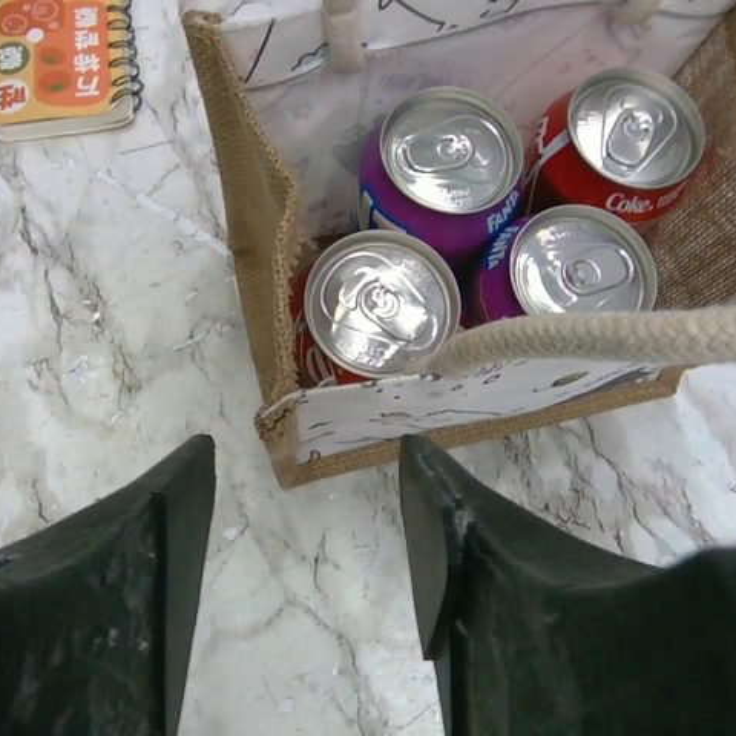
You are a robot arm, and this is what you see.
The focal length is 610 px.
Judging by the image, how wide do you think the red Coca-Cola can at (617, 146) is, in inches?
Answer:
2.4 in
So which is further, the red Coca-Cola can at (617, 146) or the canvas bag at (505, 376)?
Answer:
The red Coca-Cola can
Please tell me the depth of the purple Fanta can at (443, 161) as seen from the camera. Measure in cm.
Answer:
22.2 cm
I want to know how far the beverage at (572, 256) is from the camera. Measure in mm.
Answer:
216 mm
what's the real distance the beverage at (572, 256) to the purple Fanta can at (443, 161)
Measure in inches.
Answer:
2.3 in
